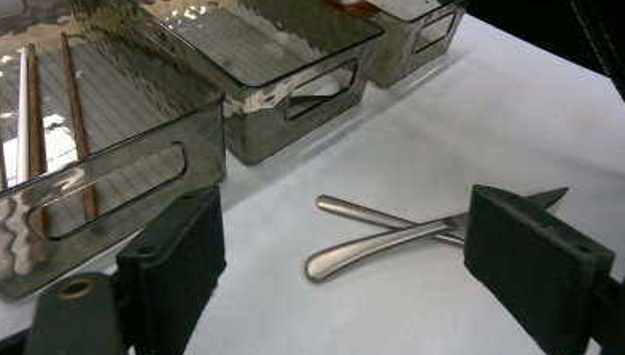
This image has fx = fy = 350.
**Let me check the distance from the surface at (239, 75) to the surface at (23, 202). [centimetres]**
23.5

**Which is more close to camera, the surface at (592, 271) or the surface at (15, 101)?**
surface at (592, 271)

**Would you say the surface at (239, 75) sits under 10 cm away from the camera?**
Nope

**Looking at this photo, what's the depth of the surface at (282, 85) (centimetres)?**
23.7

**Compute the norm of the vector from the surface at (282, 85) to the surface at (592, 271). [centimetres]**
20.6

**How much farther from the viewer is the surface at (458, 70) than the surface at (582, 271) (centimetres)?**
36.6

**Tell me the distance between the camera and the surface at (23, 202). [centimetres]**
15.8

